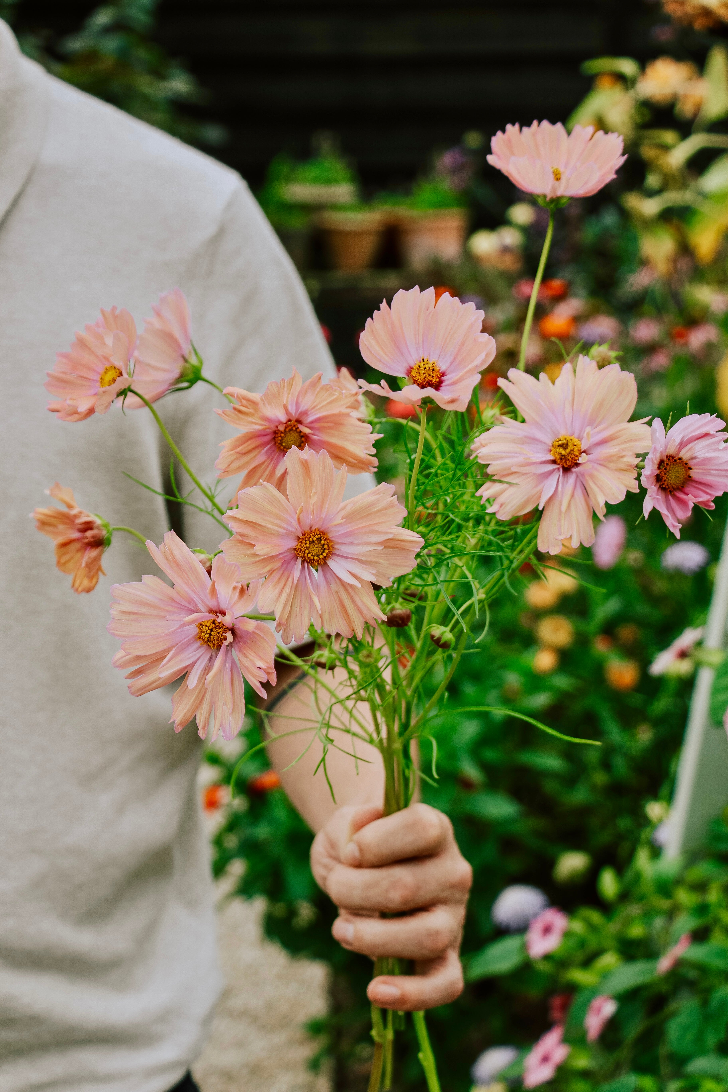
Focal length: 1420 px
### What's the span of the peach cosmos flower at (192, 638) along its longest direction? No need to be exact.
approx. 0.08 m

